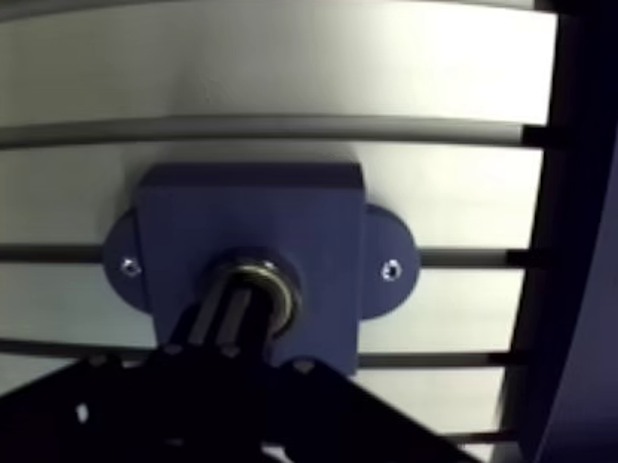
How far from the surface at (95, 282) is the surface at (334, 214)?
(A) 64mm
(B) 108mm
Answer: B
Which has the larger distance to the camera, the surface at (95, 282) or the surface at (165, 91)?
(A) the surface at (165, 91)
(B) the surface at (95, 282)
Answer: B
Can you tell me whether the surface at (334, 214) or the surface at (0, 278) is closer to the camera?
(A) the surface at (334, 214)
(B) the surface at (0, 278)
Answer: A
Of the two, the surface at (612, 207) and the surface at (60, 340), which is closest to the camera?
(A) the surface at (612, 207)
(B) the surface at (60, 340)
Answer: A
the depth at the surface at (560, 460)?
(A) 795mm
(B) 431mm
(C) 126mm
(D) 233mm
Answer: D
